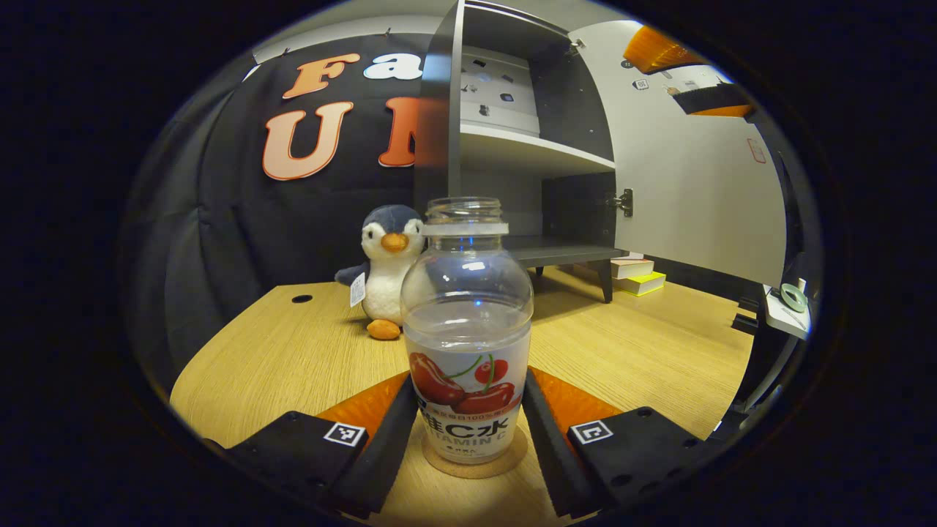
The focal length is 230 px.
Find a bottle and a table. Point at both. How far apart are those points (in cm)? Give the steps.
Bottle: at (467, 344), depth ≈ 9.2 cm
Table: at (293, 359), depth ≈ 25.8 cm
Difference across the image ≈ 29.1 cm
Depth difference = 25.8 − 9.2 = 16.6 cm
Total distance = √(difference across the image² + depth difference²) = √(29.1² + 16.6²) = 33.5 cm
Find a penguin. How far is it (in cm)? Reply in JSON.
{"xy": [386, 267], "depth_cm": 34.8}
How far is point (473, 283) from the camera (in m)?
0.098
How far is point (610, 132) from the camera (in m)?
0.349
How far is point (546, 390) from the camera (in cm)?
10.6
